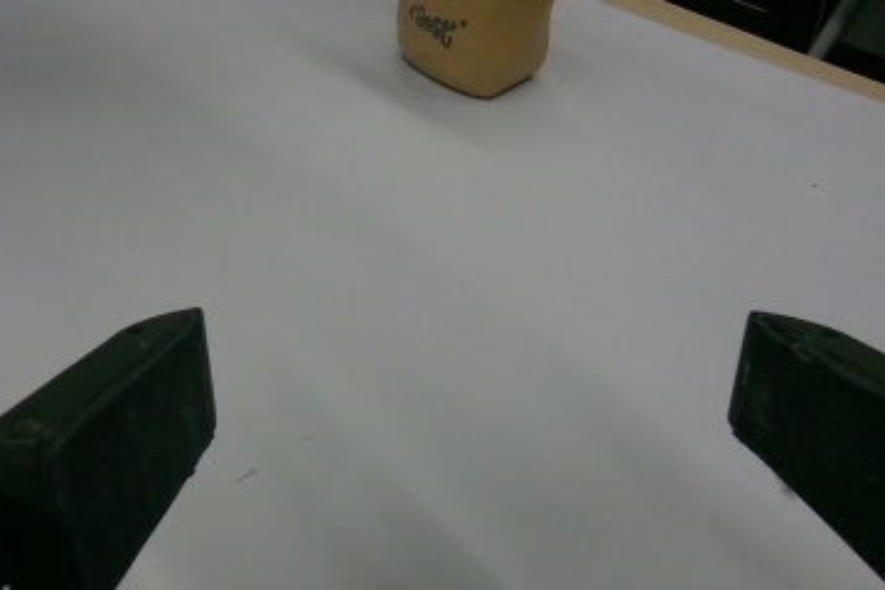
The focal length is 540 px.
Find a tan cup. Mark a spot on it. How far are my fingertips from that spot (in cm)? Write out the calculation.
Where the fingertips would meet: at (466, 325), depth ~ 11.2 cm
Tan cup: at (473, 43), depth ~ 26.4 cm
Ahead = object depth - fingertip depth = 26.4 - 11.2 = 15.2 cm
Right of the fingertips ~ 1.5 cm
Down from the fingertips ~ -13.1 cm
Distance = sqrt(ahead**2 + right**2 + down**2) = sqrt(15.2**2 + 1.5**2 + (-13.1)**2) = 20.1 cm
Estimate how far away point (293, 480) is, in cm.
15.1
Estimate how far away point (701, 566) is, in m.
0.141
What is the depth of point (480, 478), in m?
0.154
